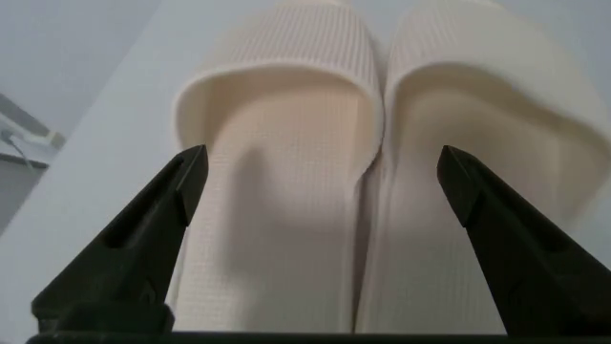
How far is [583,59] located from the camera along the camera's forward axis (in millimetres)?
209

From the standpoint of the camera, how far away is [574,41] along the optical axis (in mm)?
211
